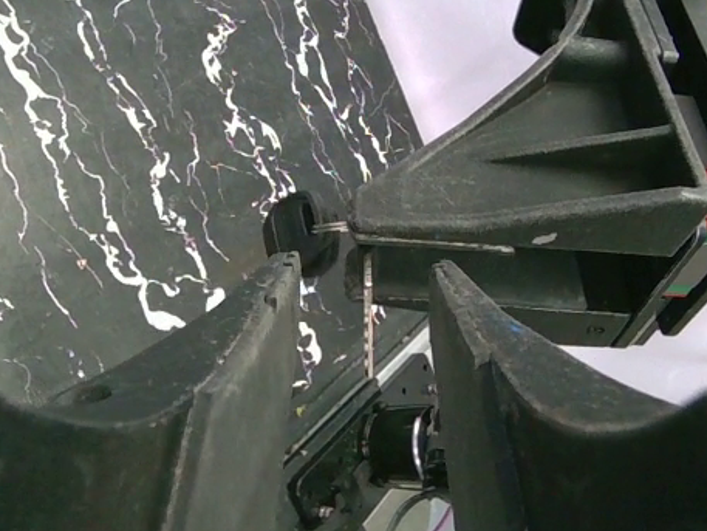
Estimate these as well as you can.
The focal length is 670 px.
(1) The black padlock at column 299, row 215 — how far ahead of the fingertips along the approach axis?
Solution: around 32 millimeters
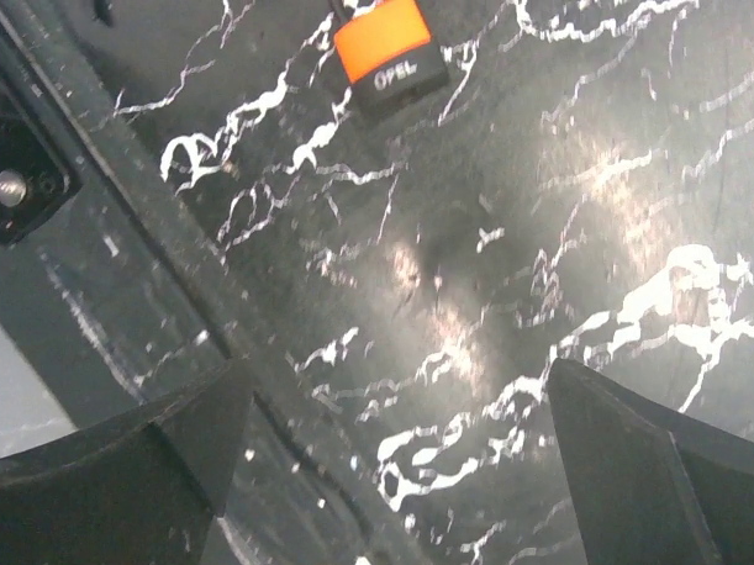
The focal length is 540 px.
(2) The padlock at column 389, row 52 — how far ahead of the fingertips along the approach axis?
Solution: around 162 millimeters
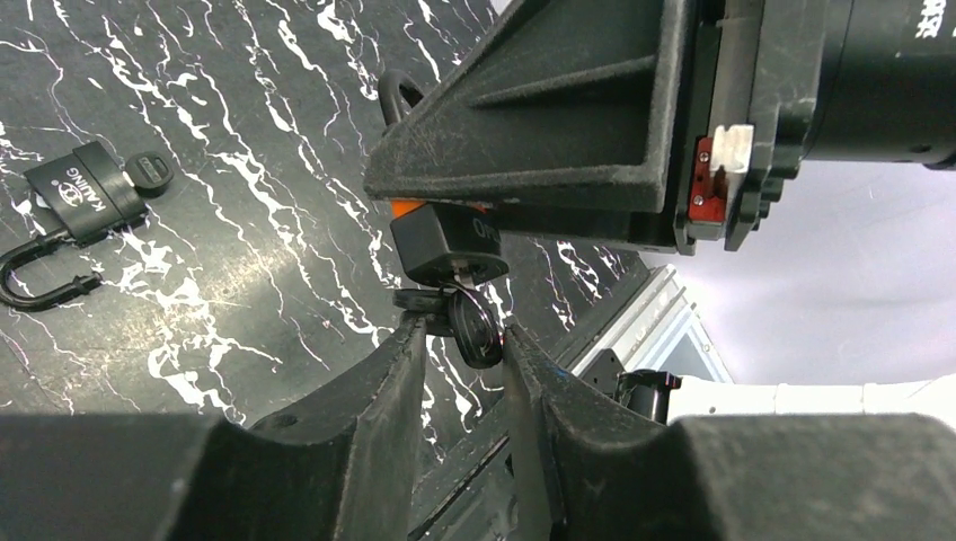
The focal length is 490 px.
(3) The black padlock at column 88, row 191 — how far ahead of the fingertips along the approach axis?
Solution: around 168 millimeters
